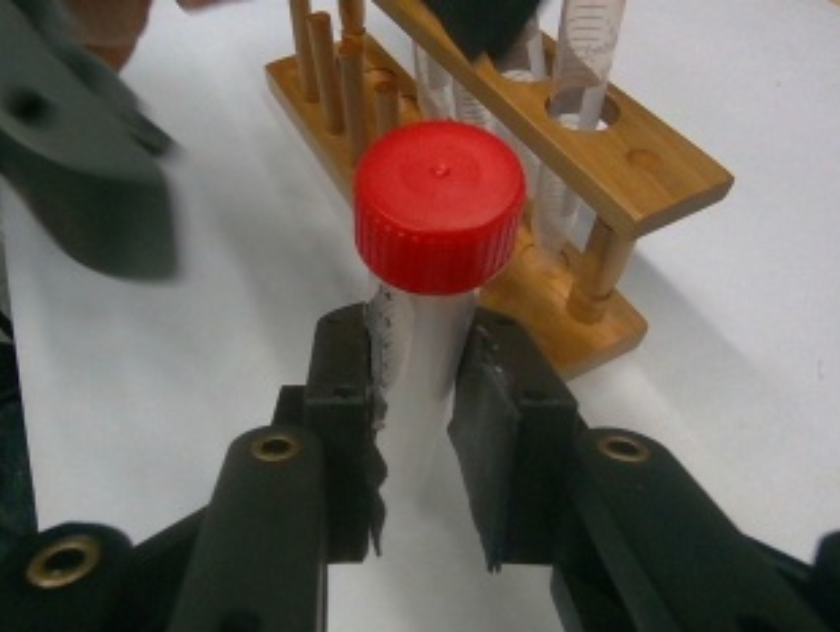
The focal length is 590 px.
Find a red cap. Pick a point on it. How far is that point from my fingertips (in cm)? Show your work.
Where the fingertips would meet: at (403, 359), depth: about 11.2 cm
Red cap: at (440, 177), depth: about 5.6 cm
Ahead = object depth - fingertip depth = 5.6 - 11.2 = -5.6 cm
Right of the fingertips: about -0.1 cm
Down from the fingertips: about -2.1 cm
Distance = sqrt(ahead^2 + right^2 + down^2) = sqrt((-5.6)^2 + (-0.1)^2 + (-2.1)^2) = 6.0 cm
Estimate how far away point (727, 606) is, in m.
0.05
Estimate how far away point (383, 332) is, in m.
0.08
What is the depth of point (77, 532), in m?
0.06
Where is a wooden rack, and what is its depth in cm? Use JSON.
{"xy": [630, 166], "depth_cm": 16.7}
